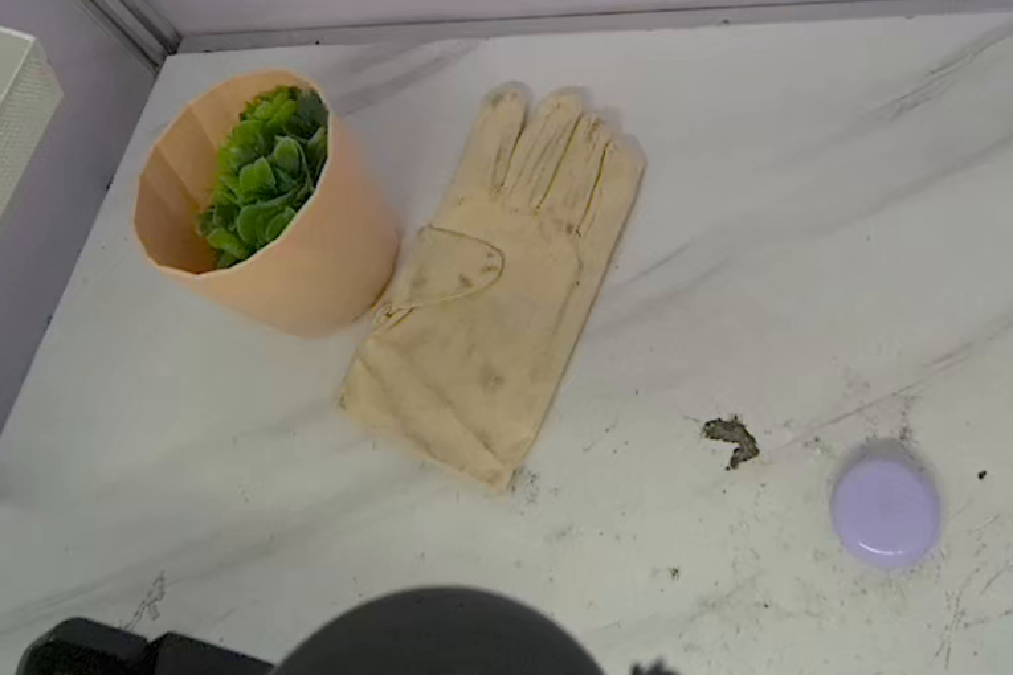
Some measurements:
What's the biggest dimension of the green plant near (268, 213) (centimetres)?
Tip to tip, the green plant near (268, 213) measures about 11.0 cm.

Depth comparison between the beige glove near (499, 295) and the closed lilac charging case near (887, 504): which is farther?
Of the beige glove near (499, 295) and the closed lilac charging case near (887, 504), the one sitting further away is the beige glove.

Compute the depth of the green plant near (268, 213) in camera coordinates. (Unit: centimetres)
The green plant near (268, 213) has a depth from the camera of 51.3 cm.

